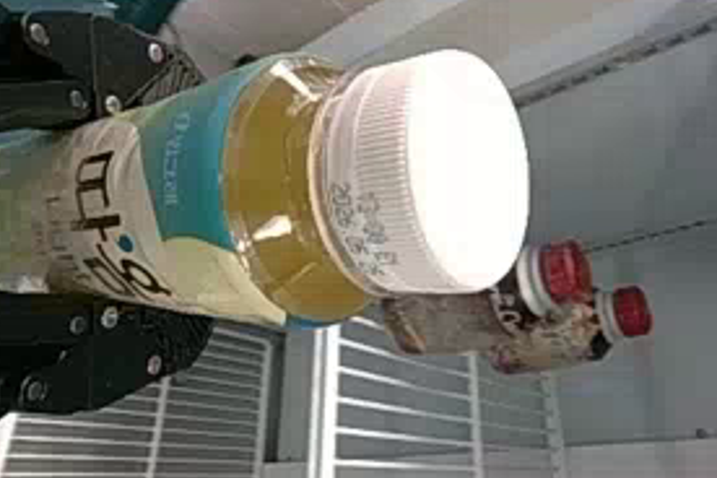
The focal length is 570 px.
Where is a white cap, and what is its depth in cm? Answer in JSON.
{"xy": [424, 151], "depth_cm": 8.4}
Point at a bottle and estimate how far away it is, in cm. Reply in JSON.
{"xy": [289, 190], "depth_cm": 9.4}
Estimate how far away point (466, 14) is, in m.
0.31
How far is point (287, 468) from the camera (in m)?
0.77
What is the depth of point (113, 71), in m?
0.14
